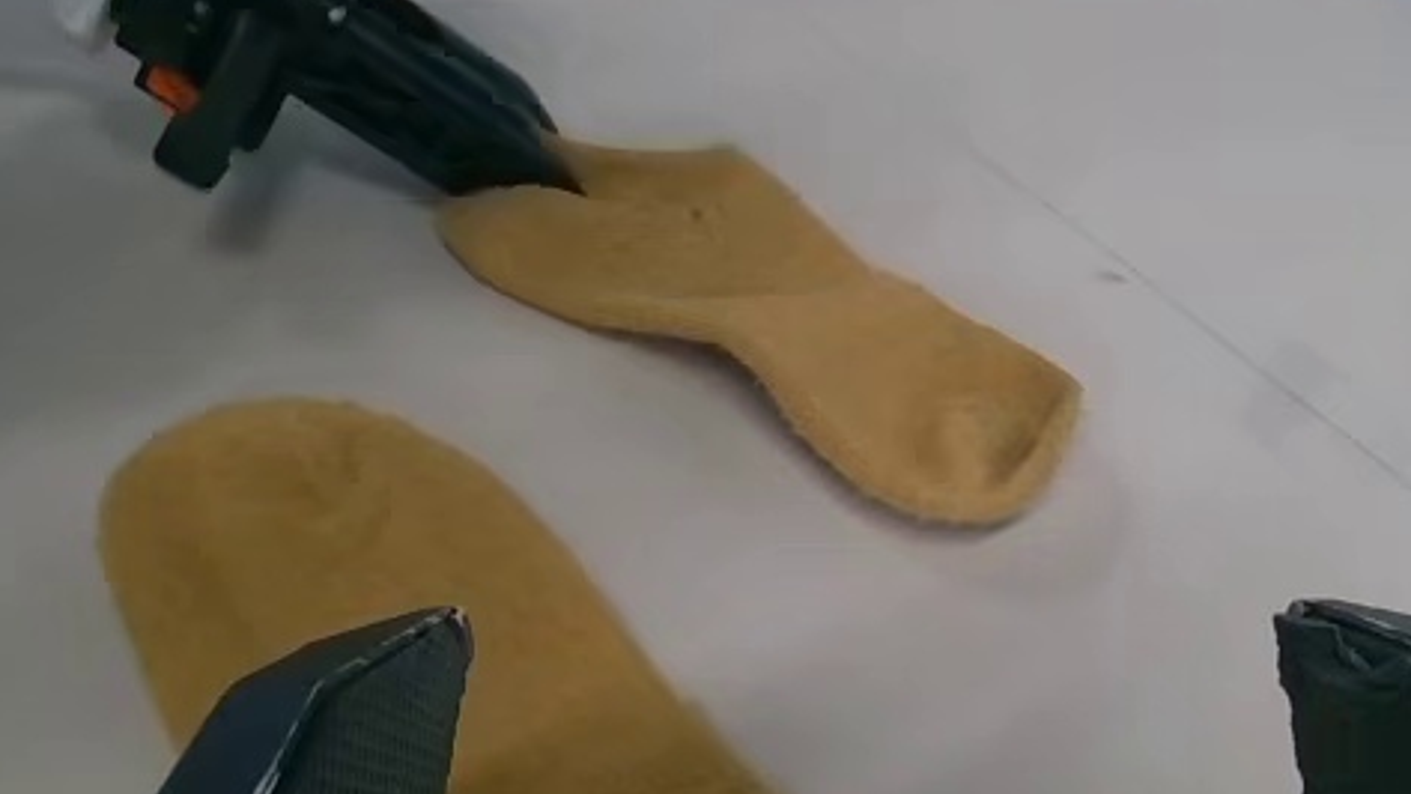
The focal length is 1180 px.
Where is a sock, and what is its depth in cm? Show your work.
Pixel: (929, 407)
Edge pixels: (572, 195), (1057, 464)
Size in the image = sqrt((1057 - 572)^2 + (464 - 195)^2) = 555 px
Physical size: about 13.8 cm
Distance from the camera = focal length * physical size / size in the image = 1180 * 13.8 / 555 = 29.3 cm
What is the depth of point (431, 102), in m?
0.275
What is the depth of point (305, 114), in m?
0.296
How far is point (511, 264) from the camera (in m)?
0.274
